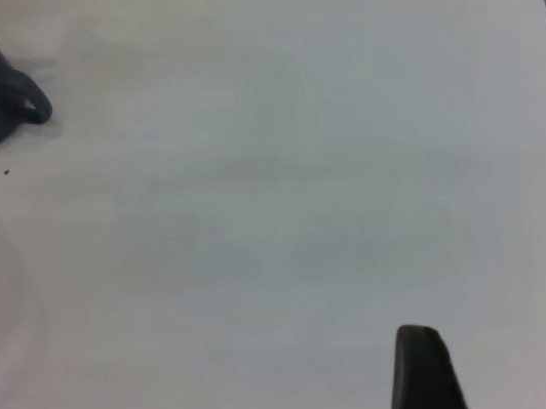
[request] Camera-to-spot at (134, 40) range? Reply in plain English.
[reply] Along the camera's viewing axis, the spot at (134, 40) is 64.2 centimetres out.
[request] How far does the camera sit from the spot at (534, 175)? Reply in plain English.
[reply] The z-distance from the camera to the spot at (534, 175) is 56.6 centimetres.
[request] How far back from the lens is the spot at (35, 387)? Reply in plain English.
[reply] The depth of the spot at (35, 387) is 47.1 centimetres.
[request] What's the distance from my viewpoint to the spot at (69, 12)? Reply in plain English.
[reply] The spot at (69, 12) appears at a camera distance of 65.9 centimetres.
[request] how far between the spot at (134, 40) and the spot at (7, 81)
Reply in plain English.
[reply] Taking depth into account, the spot at (134, 40) and the spot at (7, 81) are 14.8 centimetres apart.
